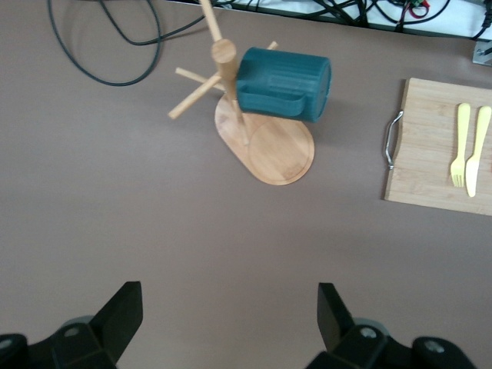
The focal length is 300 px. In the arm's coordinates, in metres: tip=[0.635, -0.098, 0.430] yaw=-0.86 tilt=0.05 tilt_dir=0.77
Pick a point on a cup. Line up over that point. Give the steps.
Cup: at (284, 84)
Spot straight below the gripper: (244, 211)
Offset right in the picture ≈ 0.054 m
Offset up in the picture ≈ 0.170 m
Picture right, in the arm's axes = (cos(yaw), sin(yaw)) = (cos(-0.86), sin(-0.86)) = (0.652, -0.758)
Picture up, in the arm's axes = (-sin(yaw), cos(yaw)) = (0.758, 0.652)
Move = offset right × picture right + offset up × picture up = 0.054 × (0.652, -0.758) + 0.170 × (0.758, 0.652) = (0.164, 0.070) m
Target = tip + move = (0.635, -0.098) + (0.164, 0.070) = (0.799, -0.028) m
Distance to move = √(0.164² + 0.070²) = 0.178 m
Lined up before moving (within 0.02 m)? 0.178 ≥ 0.02, so no
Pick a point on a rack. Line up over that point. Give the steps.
Rack: at (269, 150)
Spot straight below the gripper: (244, 211)
Offset right in the picture ≈ 0.051 m
Offset up in the picture ≈ 0.119 m
Picture right, in the arm's axes = (cos(yaw), sin(yaw)) = (cos(-0.86), sin(-0.86)) = (0.652, -0.758)
Picture up, in the arm's axes = (-sin(yaw), cos(yaw)) = (0.758, 0.652)
Move = offset right × picture right + offset up × picture up = 0.051 × (0.652, -0.758) + 0.119 × (0.758, 0.652) = (0.123, 0.039) m
Target = tip + move = (0.635, -0.098) + (0.123, 0.039) = (0.758, -0.059) m
Distance to move = √(0.123² + 0.039²) = 0.129 m
Lined up before moving (within 0.02 m)? 0.129 ≥ 0.02, so no
